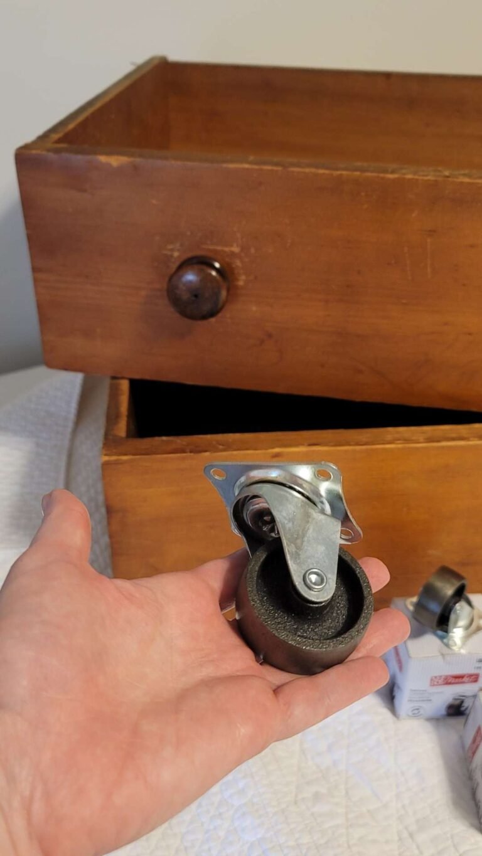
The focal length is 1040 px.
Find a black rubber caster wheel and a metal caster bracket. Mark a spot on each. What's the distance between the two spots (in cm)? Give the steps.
Black rubber caster wheel: pixel (298, 617), depth ≈ 37.7 cm
Metal caster bracket: pixel (290, 516), depth ≈ 37.5 cm
Difference in the image plane ≈ 3.7 cm
Depth difference = 37.7 - 37.5 = 0.2 cm
Distance = √(difference in the image plane² + depth difference²) = √(3.7² + 0.2²) = 3.7 cm
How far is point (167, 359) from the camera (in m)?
0.459
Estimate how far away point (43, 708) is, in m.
0.331
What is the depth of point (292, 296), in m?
0.432
